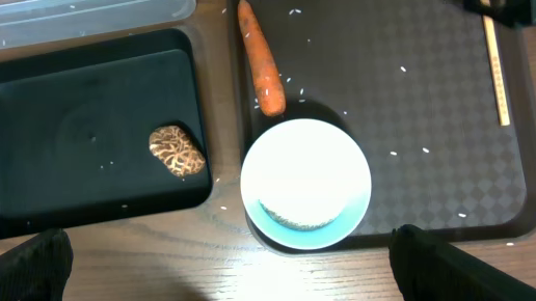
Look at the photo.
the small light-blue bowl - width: 120 mm
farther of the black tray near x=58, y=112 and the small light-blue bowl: The black tray
